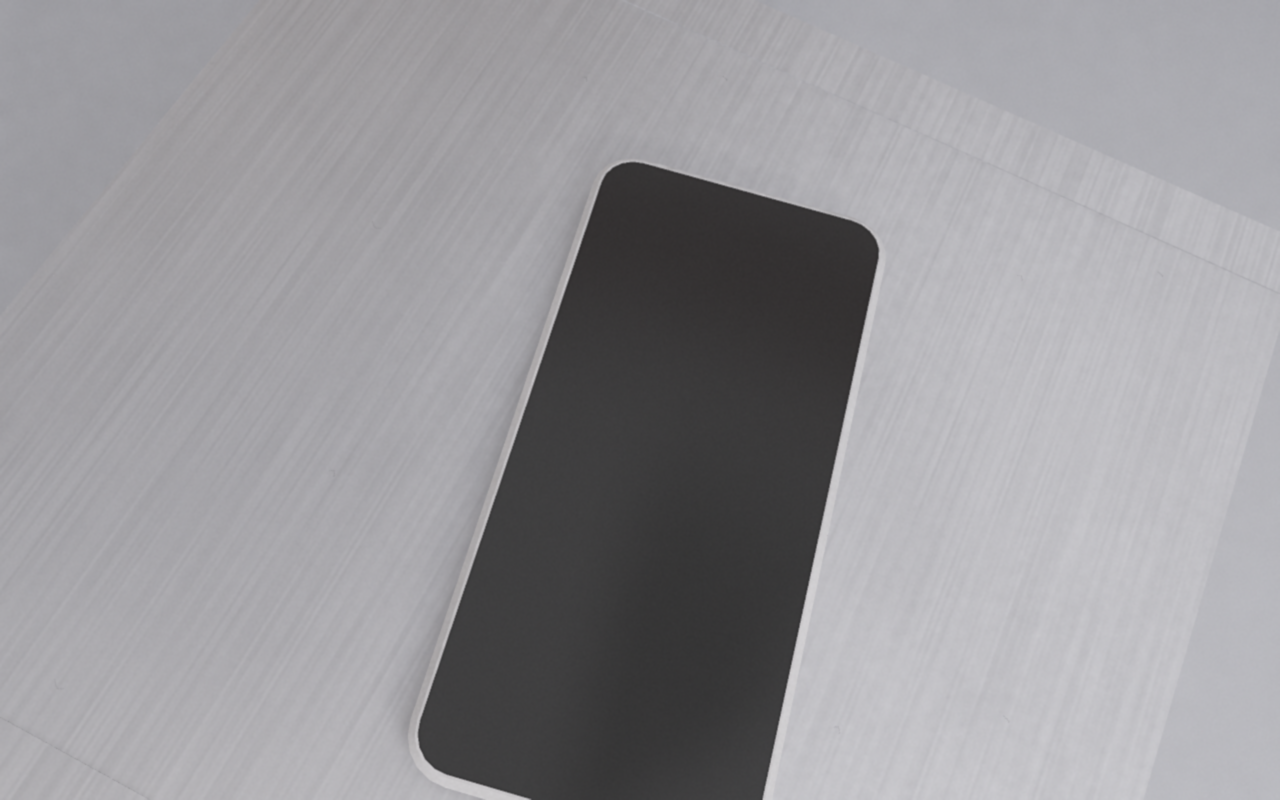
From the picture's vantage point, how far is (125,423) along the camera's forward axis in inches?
9.88

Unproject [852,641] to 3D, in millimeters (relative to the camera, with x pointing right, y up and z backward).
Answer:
(46, -52, -245)

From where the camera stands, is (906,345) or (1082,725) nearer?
(1082,725)

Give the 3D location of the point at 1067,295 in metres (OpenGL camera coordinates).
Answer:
(0.106, 0.026, -0.283)

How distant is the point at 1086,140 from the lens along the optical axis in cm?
70.3

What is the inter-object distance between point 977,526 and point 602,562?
86mm

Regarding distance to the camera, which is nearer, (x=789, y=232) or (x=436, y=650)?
(x=436, y=650)

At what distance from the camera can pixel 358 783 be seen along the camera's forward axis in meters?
0.23

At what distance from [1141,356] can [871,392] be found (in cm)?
6.9

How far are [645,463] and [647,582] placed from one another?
0.03m

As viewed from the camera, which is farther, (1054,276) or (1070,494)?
(1054,276)

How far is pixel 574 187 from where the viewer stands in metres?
0.28

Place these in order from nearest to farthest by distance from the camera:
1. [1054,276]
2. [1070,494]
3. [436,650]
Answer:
[436,650], [1070,494], [1054,276]

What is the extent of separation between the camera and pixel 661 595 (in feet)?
0.78

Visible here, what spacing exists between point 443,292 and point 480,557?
0.222 feet

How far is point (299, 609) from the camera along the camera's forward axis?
239mm

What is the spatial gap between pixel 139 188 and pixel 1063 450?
0.23 metres

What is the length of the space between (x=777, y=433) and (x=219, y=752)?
13.3cm

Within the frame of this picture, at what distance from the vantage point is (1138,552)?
258 mm

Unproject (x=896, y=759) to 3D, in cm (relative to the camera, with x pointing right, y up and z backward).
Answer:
(5.3, -7.5, -23.7)

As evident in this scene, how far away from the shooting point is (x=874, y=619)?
0.813 ft

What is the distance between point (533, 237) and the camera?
277mm

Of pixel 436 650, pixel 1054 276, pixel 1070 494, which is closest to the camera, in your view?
pixel 436 650
